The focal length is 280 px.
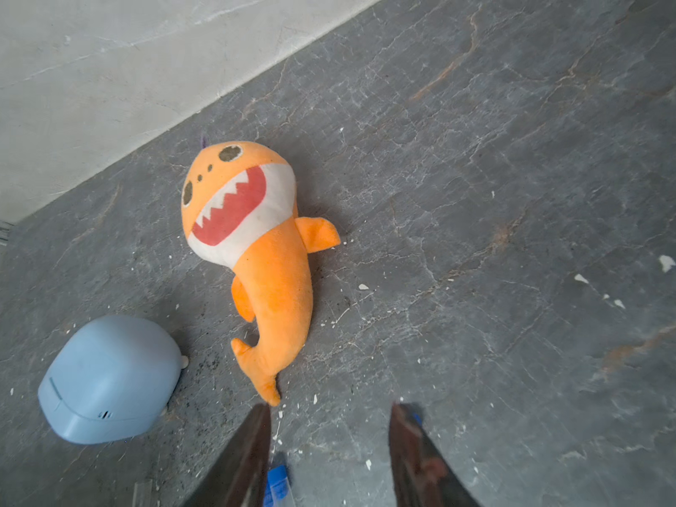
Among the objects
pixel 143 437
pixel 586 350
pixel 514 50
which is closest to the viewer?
pixel 586 350

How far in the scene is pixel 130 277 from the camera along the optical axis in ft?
1.283

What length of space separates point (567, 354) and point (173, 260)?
41.6 centimetres

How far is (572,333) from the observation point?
200 millimetres

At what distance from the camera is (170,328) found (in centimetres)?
33.6

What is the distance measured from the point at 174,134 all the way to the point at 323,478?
19.19 inches

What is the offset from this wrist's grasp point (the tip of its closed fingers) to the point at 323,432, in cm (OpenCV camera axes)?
(-1.1, 9.0, 14.4)

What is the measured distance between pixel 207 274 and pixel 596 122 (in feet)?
1.317

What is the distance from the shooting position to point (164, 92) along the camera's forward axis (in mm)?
441

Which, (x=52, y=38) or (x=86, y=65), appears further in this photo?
(x=86, y=65)

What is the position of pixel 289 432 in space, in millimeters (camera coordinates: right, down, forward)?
(-43, 147, 249)

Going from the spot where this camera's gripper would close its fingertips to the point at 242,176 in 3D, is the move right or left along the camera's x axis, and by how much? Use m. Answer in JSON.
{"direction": "left", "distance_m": 0.080}

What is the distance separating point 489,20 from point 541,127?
13.7cm

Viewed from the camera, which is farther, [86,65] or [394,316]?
[86,65]

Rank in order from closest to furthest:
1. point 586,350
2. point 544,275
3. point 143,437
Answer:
point 586,350 → point 544,275 → point 143,437

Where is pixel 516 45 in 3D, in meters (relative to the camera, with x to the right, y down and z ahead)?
(0.173, -0.188, 0.280)

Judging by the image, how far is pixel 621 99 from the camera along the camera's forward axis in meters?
0.232

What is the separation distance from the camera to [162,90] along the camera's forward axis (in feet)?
1.433

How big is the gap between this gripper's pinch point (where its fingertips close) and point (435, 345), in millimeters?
156

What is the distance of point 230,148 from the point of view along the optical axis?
0.837ft

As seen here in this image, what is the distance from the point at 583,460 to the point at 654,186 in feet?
0.598

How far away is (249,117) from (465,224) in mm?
319

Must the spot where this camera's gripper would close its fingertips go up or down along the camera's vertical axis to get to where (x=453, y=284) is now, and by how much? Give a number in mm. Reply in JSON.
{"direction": "up", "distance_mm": 27}

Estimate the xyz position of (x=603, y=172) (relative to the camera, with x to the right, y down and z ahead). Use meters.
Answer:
(0.203, -0.058, 0.221)

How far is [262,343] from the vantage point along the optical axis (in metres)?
0.244

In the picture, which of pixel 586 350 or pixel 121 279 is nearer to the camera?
pixel 586 350

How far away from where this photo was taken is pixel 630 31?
0.245 meters
